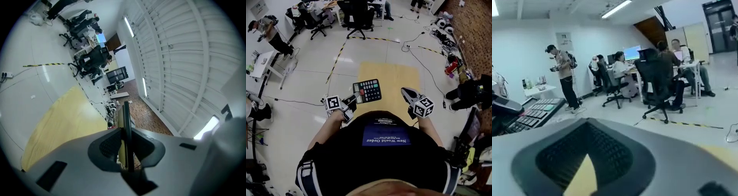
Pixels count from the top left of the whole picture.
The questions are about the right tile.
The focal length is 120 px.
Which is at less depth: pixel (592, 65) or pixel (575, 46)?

That would be pixel (592, 65).

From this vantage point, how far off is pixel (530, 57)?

About 8.1 ft from the camera.

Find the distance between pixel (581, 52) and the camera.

I'd say 11.2 ft.

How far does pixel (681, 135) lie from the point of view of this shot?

I'd estimate 5.1 ft.

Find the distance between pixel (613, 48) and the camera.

I'd estimate 14.3 ft.

